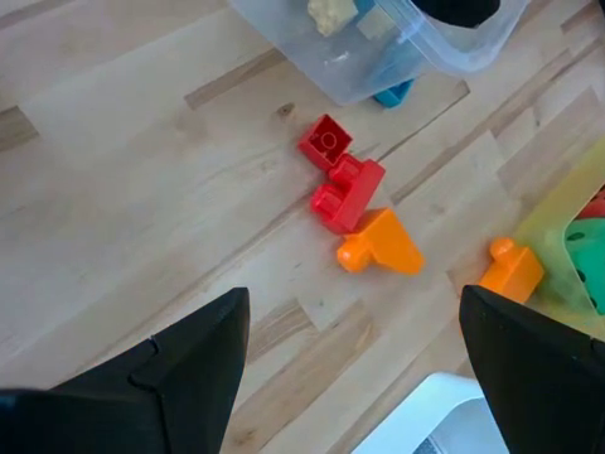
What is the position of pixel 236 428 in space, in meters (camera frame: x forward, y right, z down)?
(0.319, -0.051, 0.157)

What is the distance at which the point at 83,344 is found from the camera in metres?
0.281

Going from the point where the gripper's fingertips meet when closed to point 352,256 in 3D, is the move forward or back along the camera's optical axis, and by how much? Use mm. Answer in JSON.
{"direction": "forward", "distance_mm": 227}

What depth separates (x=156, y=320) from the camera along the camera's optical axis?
30.0 centimetres

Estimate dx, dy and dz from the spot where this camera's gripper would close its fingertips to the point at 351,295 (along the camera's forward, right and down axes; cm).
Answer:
(25.3, 2.8, 4.1)

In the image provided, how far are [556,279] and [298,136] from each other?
0.308 m

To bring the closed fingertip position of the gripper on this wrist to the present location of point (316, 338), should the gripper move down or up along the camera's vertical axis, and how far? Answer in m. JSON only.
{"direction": "down", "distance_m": 0.075}

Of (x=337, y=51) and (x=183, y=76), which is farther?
(x=337, y=51)

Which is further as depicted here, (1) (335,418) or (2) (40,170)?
(1) (335,418)

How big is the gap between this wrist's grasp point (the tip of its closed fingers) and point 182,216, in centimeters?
22.7

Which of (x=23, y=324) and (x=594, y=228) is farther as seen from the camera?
(x=594, y=228)

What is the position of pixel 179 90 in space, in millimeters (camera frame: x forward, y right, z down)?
(311, -92, -103)

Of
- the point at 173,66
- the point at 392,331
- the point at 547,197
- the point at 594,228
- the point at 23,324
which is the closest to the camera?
the point at 23,324

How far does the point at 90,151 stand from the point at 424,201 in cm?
28.9

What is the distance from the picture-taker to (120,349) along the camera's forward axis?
290 millimetres

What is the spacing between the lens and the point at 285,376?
1.102ft

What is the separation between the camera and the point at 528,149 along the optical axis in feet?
1.506

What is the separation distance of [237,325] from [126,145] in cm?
24.4

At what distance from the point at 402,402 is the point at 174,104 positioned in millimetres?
326

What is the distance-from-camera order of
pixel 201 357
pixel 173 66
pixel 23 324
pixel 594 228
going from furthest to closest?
pixel 594 228, pixel 173 66, pixel 23 324, pixel 201 357

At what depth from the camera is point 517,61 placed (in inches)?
17.95

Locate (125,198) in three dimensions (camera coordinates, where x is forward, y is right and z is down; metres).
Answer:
(0.294, -0.125, -0.020)

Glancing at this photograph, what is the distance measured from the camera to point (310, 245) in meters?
0.348

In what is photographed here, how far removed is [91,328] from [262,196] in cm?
15.5

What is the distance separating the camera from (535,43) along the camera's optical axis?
470mm

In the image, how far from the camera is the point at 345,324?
0.359 m
